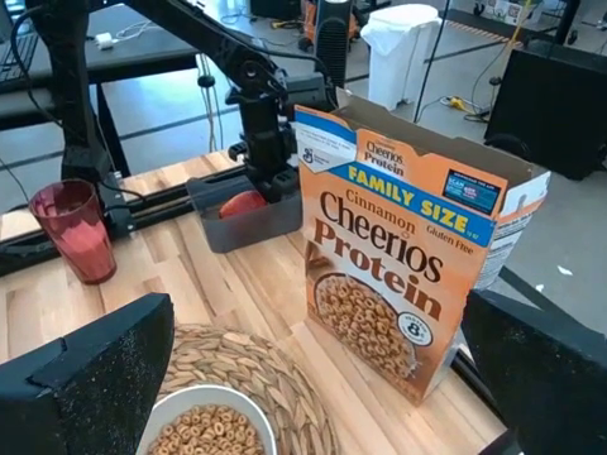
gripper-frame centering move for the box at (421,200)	102 mm to the right, 42 mm down
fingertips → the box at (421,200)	260 mm
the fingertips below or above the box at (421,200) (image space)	below
